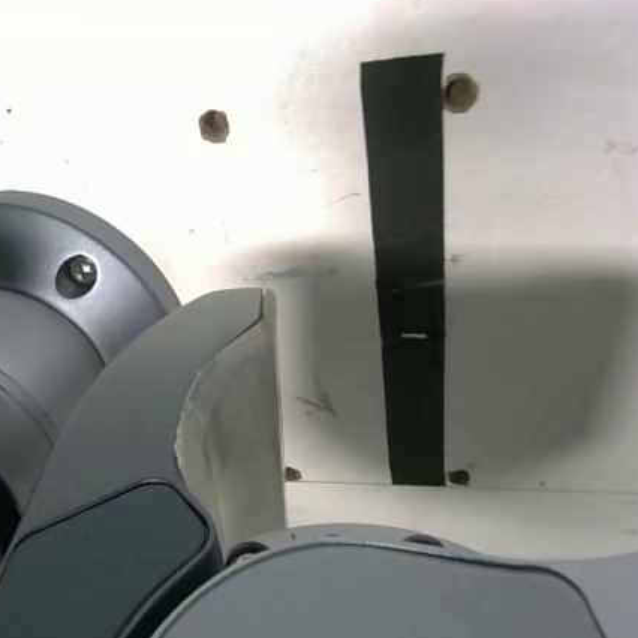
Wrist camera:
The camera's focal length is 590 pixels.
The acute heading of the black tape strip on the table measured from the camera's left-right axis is 83°.
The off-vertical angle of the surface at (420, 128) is 90°.
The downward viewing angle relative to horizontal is 57°.
